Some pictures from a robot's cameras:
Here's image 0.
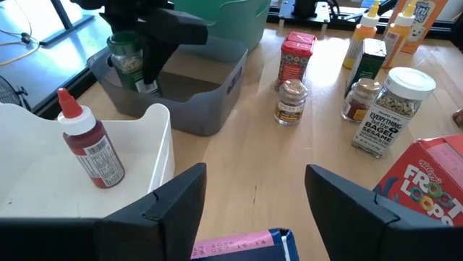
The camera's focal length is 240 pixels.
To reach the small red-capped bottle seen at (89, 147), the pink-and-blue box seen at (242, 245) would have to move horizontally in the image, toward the left.
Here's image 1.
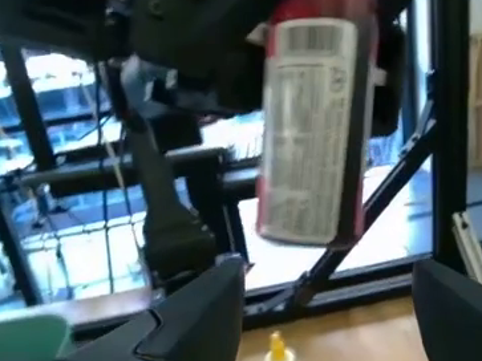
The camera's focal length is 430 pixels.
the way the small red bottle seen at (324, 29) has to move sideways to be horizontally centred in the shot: left.
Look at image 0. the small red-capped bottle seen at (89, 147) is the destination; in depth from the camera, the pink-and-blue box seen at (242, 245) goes farther
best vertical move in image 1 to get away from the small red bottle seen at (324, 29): down
